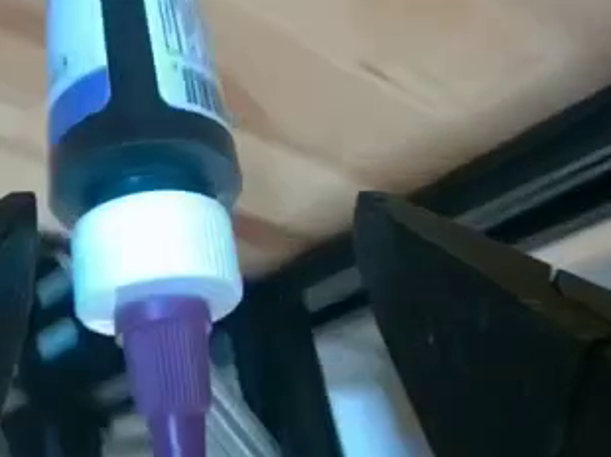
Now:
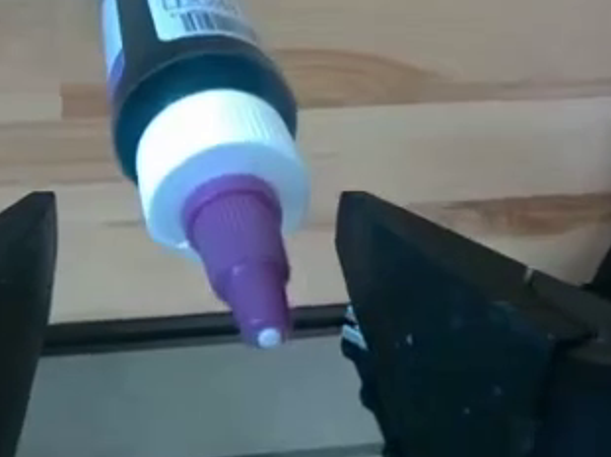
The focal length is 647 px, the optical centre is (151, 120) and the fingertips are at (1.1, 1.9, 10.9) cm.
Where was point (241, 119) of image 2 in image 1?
[207, 244]
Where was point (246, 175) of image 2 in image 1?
[194, 297]
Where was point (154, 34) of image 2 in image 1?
[155, 86]
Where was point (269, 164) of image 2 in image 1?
[215, 289]
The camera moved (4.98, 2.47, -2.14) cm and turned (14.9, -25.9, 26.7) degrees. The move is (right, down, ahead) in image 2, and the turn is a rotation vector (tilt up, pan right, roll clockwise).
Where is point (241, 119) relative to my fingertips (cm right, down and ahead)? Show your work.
Match in image 1: (207, 244)
Lens distortion: small
Without the rotation = (207, 244) rotated by (-14.9, 25.9, -26.7) degrees = (665, 339)
Parallax in x = 665 − 241 = 424 px
Pixels from centre = 665 − 151 = 514 px
Depth = (focal length × move right − pixels from centre × move ahead) / parallax = (647 × 4.98 − 514 × (-2.14)) / 424 = (3222.06 − (-1099.96)) / 424 = 4322.02 / 424 = 10.2 cm
Right of the camera = (x − centre x) × depth / focal length = (241 − 151) × 10.2 / 647 = 1.4 cm
Down from the camera = (y − centre y) × depth / focal length = (119 − 120) × 10.2 / 647 = 0.0 cm
Offset = (right, down, depth) − fingertips = (1.4, 0.0, 10.2) − (1.1, 1.9, 10.9) = (0.3, -1.9, -0.7) cm
If I closed now, would that point be between the fingertips? no
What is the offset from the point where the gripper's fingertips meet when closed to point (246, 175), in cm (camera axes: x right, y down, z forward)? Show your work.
Match in image 1: (194, 297)
Lens distortion: small
Without the rotation = (194, 297) rotated by (-14.9, 25.9, -26.7) degrees = (692, 414)
Parallax in x = 692 − 246 = 446 px
Pixels from centre = 692 − 151 = 541 px
Depth = (focal length × move right − pixels from centre × move ahead) / parallax = (647 × 4.98 − 541 × (-2.14)) / 446 = (3222.06 − (-1157.74)) / 446 = 4379.8 / 446 = 9.8 cm
Right of the camera = (x − centre x) × depth / focal length = (246 − 151) × 9.8 / 647 = 1.4 cm
Down from the camera = (y − centre y) × depth / focal length = (175 − 120) × 9.8 / 647 = 0.8 cm
Offset = (right, down, depth) − fingertips = (1.4, 0.8, 9.8) − (1.1, 1.9, 10.9) = (0.3, -1.1, -1.1) cm
If I closed now, would that point be between the fingertips? maybe
